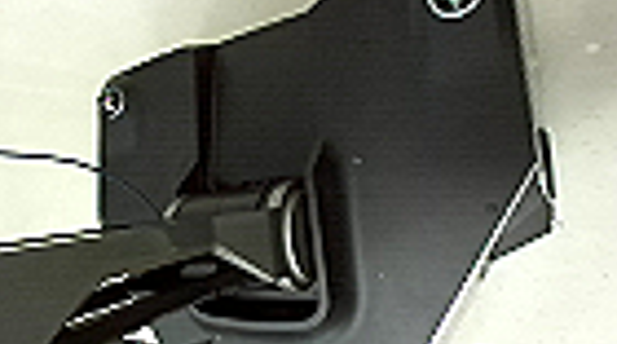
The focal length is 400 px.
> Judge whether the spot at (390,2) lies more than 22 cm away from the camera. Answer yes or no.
yes
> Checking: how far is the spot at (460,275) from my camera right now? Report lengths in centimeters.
About 41.7 cm.
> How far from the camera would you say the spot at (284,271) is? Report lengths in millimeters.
Roughly 405 mm from the viewpoint.
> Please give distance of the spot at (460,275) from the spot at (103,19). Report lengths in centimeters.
Roughly 106.4 cm in a straight line.
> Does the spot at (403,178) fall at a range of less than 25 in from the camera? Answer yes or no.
yes
